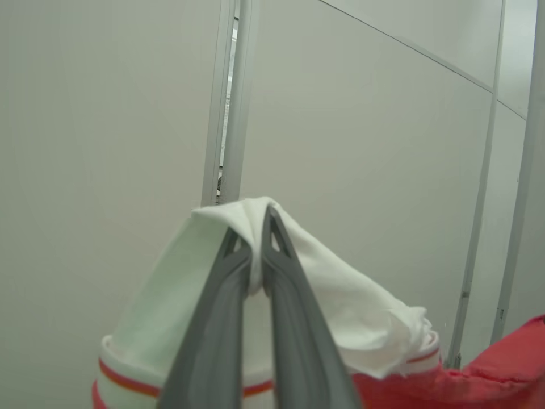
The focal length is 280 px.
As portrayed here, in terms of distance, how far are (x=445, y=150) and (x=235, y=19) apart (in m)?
0.753

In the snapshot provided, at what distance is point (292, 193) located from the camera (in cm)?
61.5

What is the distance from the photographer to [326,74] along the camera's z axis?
2.033ft

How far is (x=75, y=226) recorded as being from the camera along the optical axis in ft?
1.359

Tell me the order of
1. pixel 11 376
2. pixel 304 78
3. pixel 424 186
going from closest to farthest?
1. pixel 11 376
2. pixel 304 78
3. pixel 424 186

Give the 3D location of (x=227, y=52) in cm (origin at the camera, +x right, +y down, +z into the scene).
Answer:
(-8.3, -28.5, 50.4)

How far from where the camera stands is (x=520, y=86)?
977 millimetres

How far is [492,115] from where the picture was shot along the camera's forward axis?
0.980 meters

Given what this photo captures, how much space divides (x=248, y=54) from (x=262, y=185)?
258 mm

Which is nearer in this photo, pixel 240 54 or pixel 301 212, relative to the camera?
pixel 240 54

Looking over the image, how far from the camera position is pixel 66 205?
405 mm

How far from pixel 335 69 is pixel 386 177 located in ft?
1.048

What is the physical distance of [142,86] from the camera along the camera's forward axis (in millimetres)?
436

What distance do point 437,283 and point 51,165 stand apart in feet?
3.609

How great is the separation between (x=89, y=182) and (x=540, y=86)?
1252 millimetres

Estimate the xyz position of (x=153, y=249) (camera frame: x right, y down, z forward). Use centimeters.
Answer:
(-20.8, 7.9, 47.9)

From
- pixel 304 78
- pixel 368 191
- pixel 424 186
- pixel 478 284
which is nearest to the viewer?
pixel 304 78

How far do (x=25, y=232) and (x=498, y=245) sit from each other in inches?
53.39

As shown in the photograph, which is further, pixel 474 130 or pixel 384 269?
pixel 474 130

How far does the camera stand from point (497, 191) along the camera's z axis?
999 millimetres

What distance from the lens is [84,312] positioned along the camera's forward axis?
1.425ft

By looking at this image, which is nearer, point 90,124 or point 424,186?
point 90,124

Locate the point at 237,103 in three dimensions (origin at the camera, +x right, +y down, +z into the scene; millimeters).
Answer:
(-68, -196, 525)
